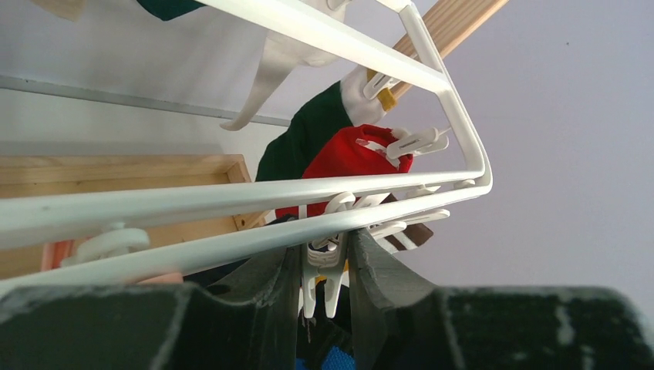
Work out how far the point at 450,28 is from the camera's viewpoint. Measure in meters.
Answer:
Approximately 0.333 m.
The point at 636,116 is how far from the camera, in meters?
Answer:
Approximately 0.531 m.
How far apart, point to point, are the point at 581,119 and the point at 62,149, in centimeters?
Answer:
Approximately 85.4 cm.
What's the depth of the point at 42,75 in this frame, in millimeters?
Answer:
Approximately 517 mm.
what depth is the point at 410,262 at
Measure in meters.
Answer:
Approximately 0.802 m.
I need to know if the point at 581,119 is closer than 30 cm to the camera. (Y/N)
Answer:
N.
